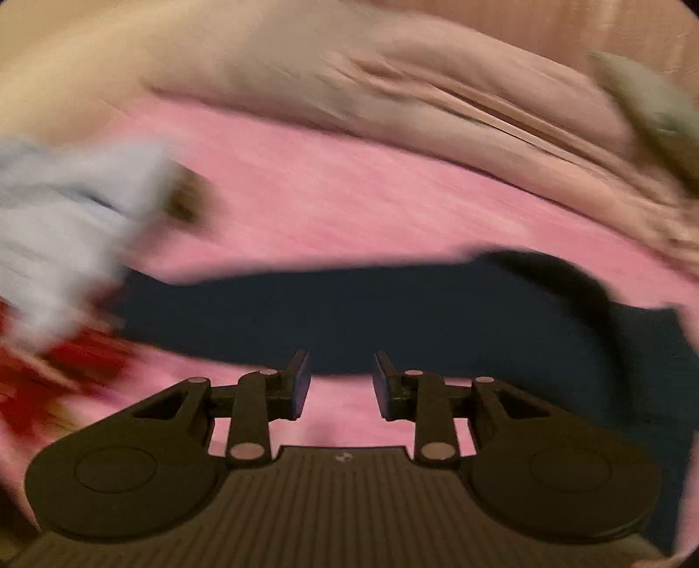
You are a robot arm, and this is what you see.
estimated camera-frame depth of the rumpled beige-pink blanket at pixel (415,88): 45.6 cm.
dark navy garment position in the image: (393,315)
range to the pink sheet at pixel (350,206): 43.9 cm.
